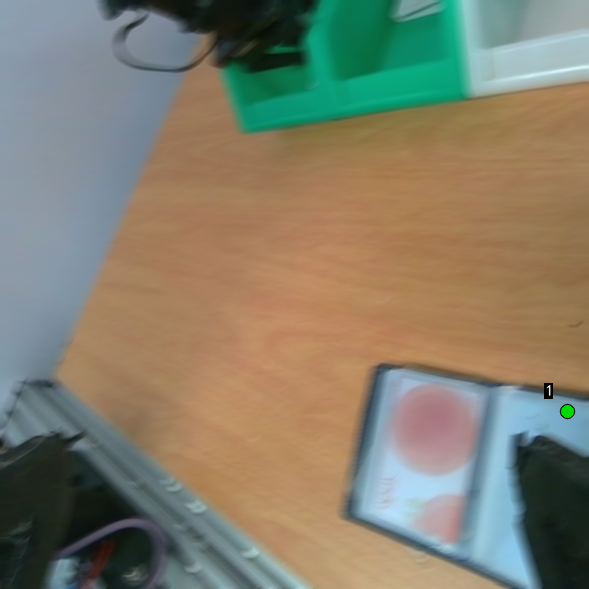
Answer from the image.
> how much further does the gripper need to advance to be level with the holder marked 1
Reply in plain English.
12.8 cm or so.
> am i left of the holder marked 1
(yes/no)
yes
